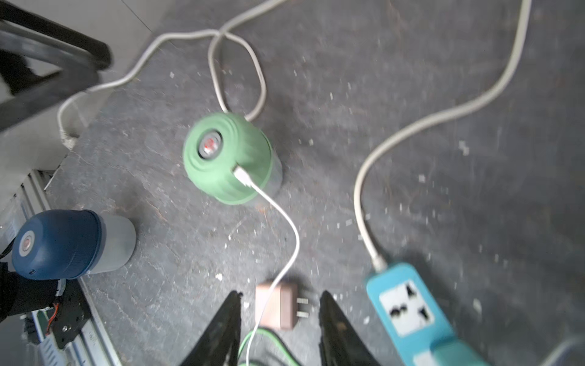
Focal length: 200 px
- Say the depth of the mint green grinder. Measure in centimeters. Tell me briefly.
- Close to 19 cm.
- how far is the teal power strip in front of gripper along the direction its pointing
Measure in centimeters. Tell me briefly.
- 5 cm forward.
- What is the lateral distance, with direction, from the gripper tips to the teal power strip, in centimeters? Reply in plain English.
- Roughly 12 cm to the right for the teal power strip.
- Is the mint green grinder rightward of where the gripper currently is? Return a boolean.
- False
- Along the tool's up/down axis, how far is the mint green grinder from the gripper's pointing line, in centimeters? Tell me briefly.
- Jog 3 cm up.
